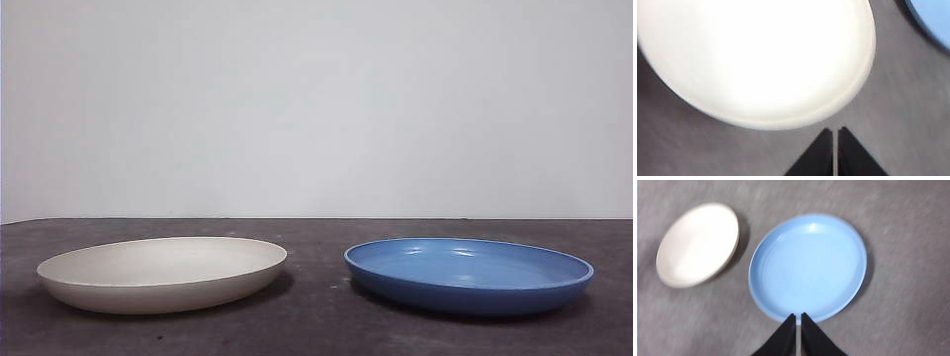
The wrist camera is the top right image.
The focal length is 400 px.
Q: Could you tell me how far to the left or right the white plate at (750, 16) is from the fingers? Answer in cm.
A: The side-to-side move that centers the gripper on the white plate at (750, 16) is 7.6 cm to the left.
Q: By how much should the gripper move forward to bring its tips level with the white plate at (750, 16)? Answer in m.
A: In the gripper's forward direction, the gap from the tips to the white plate at (750, 16) measures 0.232 m.
